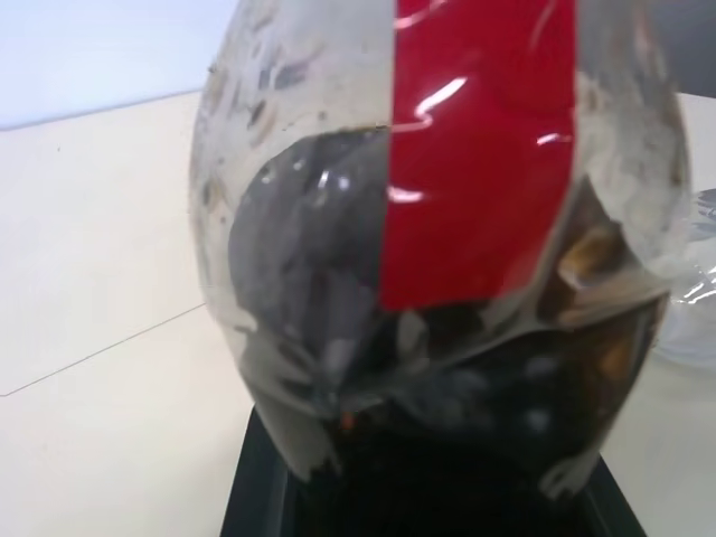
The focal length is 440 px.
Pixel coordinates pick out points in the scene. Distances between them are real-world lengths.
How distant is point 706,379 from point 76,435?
28.2cm

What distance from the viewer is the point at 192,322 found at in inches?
9.00

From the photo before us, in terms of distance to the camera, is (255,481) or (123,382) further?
(123,382)

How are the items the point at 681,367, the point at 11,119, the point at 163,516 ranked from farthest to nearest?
the point at 11,119 → the point at 681,367 → the point at 163,516

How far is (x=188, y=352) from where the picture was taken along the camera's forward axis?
8.35 inches

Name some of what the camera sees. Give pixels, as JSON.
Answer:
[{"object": "bottle", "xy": [449, 225]}, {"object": "dark brown drink", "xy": [559, 336]}]

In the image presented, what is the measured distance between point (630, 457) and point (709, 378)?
67 mm

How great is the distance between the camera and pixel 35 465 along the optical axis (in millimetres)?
168

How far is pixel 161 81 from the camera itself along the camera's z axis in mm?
535

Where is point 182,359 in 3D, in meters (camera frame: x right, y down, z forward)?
(-0.083, 0.043, 0.209)

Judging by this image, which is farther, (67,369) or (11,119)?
(11,119)

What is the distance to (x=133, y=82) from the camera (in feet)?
1.70

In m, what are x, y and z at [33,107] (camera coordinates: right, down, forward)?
(-0.349, -0.175, 0.468)

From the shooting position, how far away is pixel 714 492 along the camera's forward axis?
166 mm

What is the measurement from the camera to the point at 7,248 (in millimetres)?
284

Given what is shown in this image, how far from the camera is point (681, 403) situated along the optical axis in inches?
7.78

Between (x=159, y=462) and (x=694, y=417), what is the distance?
0.742ft

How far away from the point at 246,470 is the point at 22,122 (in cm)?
56.2
